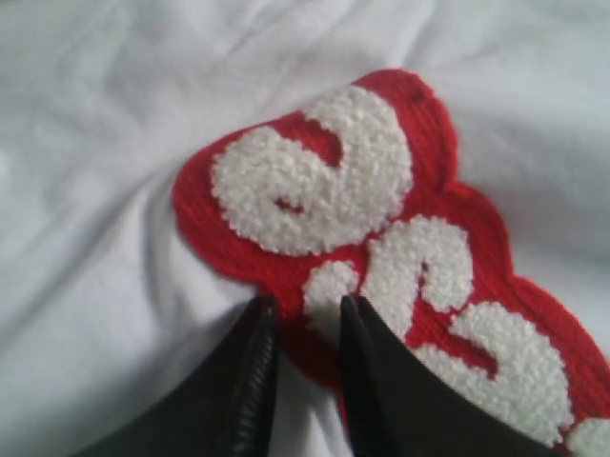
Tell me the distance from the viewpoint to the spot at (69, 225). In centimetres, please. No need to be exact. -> 12
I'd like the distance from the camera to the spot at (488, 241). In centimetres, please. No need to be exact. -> 12
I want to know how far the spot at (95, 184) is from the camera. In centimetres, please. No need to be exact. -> 12
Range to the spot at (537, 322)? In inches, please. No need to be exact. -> 5
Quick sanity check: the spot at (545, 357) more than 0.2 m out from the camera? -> Nope.
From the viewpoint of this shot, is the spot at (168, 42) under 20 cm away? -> Yep.
